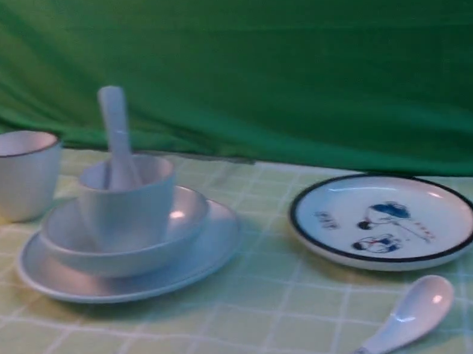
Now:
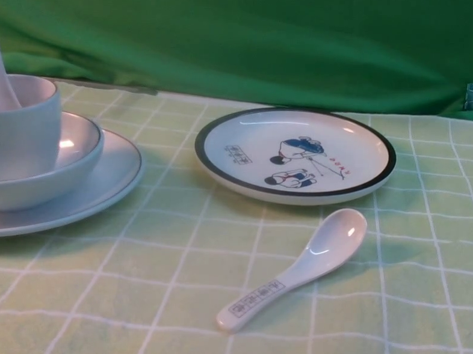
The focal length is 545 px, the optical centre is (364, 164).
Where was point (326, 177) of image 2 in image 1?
[412, 242]
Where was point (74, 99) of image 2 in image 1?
[182, 170]
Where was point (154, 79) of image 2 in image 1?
[252, 150]
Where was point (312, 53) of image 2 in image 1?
[396, 120]
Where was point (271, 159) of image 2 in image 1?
[358, 224]
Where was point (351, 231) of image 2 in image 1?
[437, 298]
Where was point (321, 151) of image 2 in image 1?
[406, 215]
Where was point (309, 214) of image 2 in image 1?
[394, 279]
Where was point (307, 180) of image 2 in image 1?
[393, 245]
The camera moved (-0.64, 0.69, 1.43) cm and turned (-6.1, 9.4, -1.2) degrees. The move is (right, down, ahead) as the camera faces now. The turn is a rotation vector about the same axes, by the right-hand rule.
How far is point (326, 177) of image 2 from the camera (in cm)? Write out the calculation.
Match in image 1: (412, 242)
Lens distortion: small
With the camera's turn undone = (412, 242) rotated by (6.1, -9.4, 1.2) degrees = (321, 183)
Parallax in y = 183 - 177 = 6 px, too small to triangulate
Depth by eye ≈ 50.6 cm
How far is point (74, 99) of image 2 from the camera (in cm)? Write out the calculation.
Match in image 1: (182, 170)
Lens distortion: small
With the camera's turn undone = (182, 170) rotated by (6.1, -9.4, 1.2) degrees = (75, 105)
Parallax in y = 105 - 99 = 6 px, too small to triangulate
Depth by eye ≈ 59.9 cm
